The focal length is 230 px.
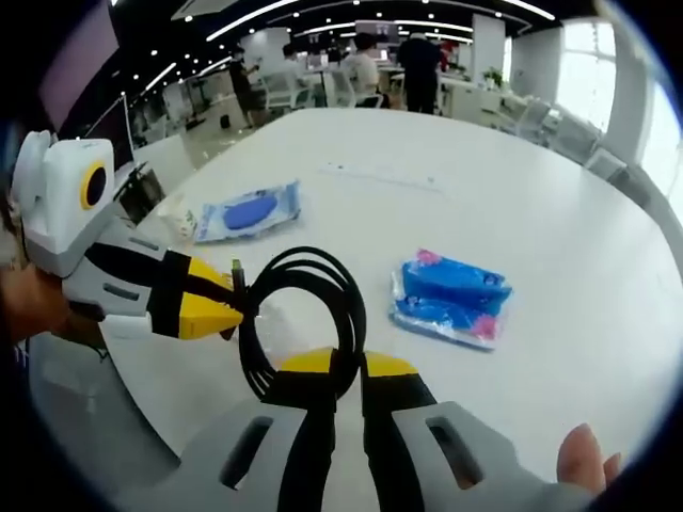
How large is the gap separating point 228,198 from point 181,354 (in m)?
0.342

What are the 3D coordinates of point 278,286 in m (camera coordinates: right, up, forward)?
(-0.049, -0.025, 0.155)

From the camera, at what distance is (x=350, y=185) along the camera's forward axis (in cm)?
42.2

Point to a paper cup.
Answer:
[181, 222]

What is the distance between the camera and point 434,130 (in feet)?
2.061

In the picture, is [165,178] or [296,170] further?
[165,178]

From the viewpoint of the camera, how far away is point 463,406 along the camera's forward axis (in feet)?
0.532

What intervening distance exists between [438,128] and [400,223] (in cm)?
53.5

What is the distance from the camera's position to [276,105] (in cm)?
241.0

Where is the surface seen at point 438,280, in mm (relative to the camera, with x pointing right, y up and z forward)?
(99, -31, 230)

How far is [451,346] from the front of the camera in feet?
0.686

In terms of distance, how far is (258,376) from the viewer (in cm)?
14.1

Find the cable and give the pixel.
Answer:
[355,309]

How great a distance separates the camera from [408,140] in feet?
1.861

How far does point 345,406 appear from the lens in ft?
0.589

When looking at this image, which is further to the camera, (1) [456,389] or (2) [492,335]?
(2) [492,335]

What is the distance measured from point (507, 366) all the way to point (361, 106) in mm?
2511

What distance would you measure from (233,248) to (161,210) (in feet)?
0.583

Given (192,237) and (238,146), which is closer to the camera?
(192,237)

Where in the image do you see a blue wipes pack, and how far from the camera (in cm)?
[245, 212], 37.4 cm

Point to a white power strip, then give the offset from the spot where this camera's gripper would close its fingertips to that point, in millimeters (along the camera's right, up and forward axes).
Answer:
(379, 176), offset (54, 207, 310)
